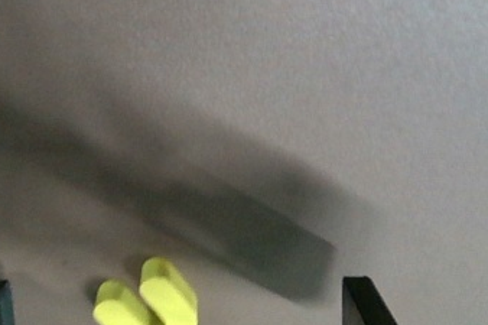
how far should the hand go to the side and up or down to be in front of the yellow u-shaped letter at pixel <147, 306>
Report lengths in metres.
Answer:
left by 0.008 and down by 0.001
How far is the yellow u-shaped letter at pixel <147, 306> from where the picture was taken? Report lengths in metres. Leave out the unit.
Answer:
0.153
